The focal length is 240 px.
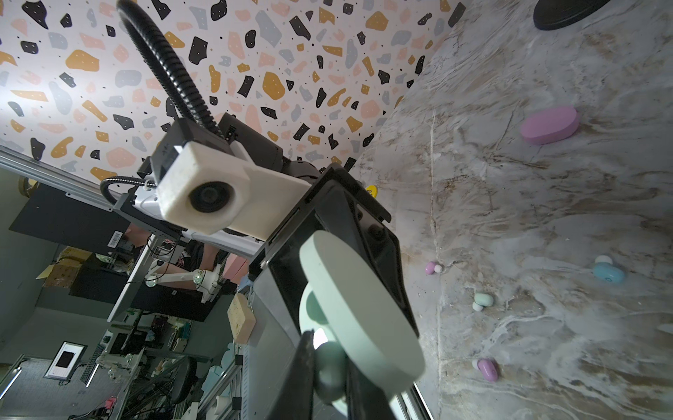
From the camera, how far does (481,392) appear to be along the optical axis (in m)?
0.282

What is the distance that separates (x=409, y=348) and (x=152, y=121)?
770mm

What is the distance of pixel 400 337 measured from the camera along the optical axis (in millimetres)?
81

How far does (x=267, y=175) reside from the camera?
0.134 metres

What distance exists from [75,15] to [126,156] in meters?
0.285

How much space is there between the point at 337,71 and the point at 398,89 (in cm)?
20.3

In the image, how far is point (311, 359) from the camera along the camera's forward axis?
76mm

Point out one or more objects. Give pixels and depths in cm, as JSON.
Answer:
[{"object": "spare mint earbud", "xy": [482, 301], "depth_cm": 30.9}, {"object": "pink case", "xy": [550, 125], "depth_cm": 32.2}, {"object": "blue earbud", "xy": [606, 272], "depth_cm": 23.6}, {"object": "pink earbud", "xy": [488, 368], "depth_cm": 27.7}]

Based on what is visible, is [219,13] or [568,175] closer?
[568,175]

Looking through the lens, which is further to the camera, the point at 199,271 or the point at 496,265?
the point at 199,271

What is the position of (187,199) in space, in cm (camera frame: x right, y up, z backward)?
(-6.3, 0.4, -10.3)

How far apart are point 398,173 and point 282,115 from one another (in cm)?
37.3

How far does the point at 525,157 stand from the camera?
13.90 inches

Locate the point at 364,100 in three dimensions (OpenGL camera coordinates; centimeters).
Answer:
(10.0, 30.9, -72.3)

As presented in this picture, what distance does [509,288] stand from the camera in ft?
0.991

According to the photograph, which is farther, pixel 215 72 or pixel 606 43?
pixel 215 72

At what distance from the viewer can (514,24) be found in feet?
1.547

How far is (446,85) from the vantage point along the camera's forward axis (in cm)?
55.6
